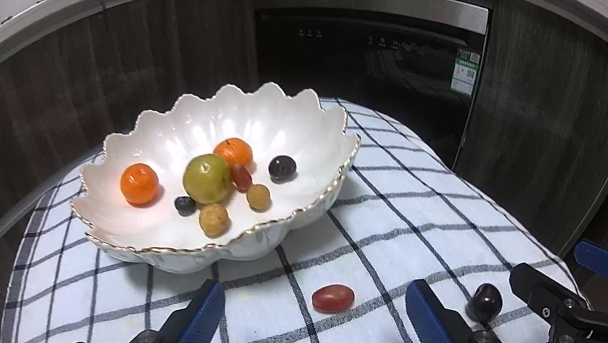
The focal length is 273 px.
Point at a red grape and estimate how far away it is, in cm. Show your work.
Pixel: (332, 299)
Edge pixels: (312, 299), (355, 299)
Size in pixels = 355 − 312 = 43 px
Actual size ≈ 3.0 cm
Distance from the camera = focal length × actual size / size in pixels = 273 × 3.0 / 43 = 19.0 cm
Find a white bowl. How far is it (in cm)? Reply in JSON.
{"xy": [212, 249], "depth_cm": 15.5}
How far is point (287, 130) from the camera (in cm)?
32.5
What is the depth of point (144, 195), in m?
0.244
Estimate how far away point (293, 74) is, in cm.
65.9
